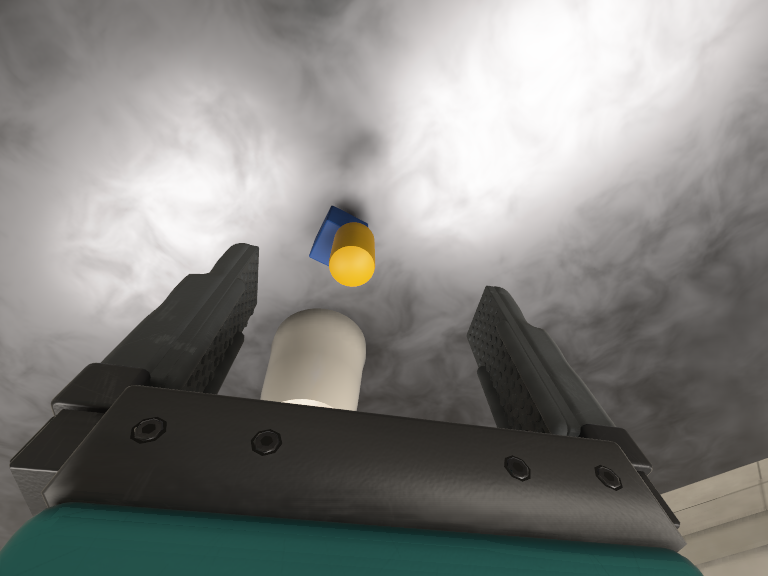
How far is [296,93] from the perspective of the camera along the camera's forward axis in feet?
1.027

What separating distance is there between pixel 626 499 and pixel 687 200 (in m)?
0.438

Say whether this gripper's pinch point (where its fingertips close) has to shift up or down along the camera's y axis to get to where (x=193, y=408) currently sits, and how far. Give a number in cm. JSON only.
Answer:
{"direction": "down", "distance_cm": 1.7}

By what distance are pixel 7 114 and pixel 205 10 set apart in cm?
20.5

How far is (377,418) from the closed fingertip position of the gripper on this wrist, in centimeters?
9.1

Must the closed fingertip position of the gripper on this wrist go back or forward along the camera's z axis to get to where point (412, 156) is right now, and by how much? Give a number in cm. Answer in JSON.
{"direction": "forward", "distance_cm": 18.9}

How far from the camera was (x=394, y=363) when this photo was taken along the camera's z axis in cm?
47.0

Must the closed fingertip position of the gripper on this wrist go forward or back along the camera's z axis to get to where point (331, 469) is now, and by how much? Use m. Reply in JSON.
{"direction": "back", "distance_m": 0.098}

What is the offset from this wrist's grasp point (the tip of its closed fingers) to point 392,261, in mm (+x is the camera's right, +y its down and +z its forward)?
(15, -32, 243)

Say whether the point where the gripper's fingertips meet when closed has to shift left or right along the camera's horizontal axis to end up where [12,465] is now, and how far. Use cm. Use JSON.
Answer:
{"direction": "left", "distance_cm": 5.3}

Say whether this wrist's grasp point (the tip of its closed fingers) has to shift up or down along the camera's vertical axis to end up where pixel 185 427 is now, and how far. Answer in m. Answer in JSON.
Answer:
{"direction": "down", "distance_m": 0.019}

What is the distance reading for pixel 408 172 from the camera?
350 millimetres

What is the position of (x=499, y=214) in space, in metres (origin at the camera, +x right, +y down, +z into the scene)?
(0.122, -0.078, 0.374)

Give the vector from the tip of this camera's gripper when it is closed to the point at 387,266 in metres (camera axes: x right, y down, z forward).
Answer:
(0.010, -0.027, 0.246)

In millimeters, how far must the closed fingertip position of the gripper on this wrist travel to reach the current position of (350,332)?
267

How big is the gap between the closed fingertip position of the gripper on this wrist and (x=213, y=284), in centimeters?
6.5

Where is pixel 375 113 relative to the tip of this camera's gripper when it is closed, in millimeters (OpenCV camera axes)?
(-2, -162, 170)

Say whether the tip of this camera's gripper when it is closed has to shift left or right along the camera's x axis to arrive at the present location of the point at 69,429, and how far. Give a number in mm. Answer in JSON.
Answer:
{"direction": "left", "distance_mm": 50}

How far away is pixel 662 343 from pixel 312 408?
55.9 centimetres

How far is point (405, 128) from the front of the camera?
0.330m
